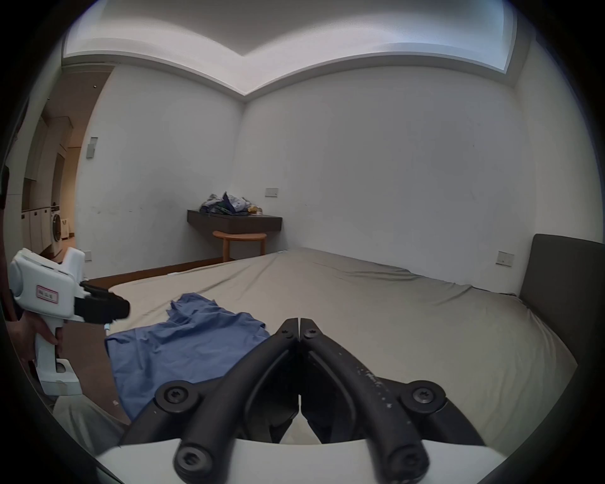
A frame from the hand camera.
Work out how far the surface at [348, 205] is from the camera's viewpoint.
~1.40 m
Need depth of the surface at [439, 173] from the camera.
~0.98 m
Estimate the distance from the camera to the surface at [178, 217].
~1.69 m
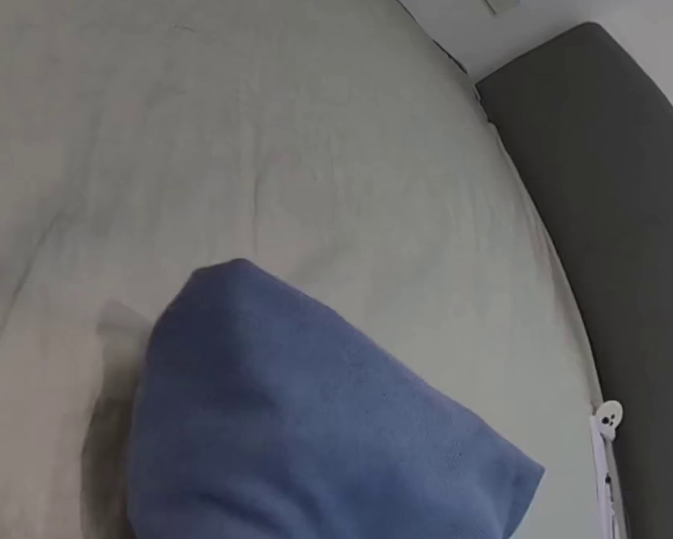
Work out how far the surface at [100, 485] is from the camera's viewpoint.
~0.11 m
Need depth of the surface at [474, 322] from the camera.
~0.40 m
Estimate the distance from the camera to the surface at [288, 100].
~0.31 m
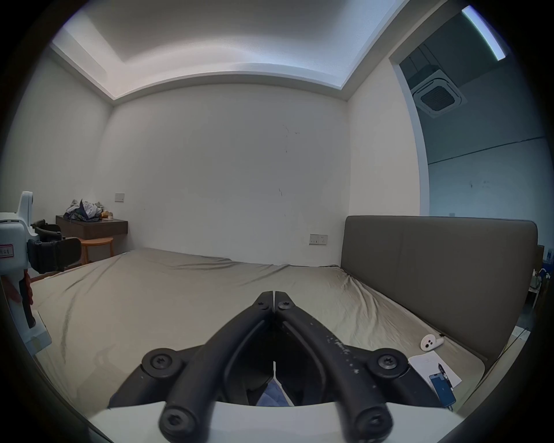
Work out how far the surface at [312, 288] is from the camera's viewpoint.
~0.98 m
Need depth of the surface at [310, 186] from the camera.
~1.47 m
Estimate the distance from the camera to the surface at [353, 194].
~1.44 m
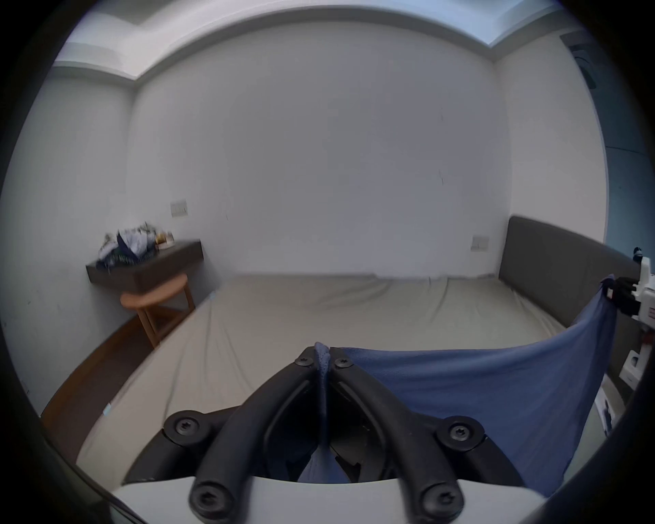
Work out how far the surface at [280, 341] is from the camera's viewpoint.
~0.69 m
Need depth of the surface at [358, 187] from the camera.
~1.06 m
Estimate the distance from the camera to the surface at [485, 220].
~1.07 m
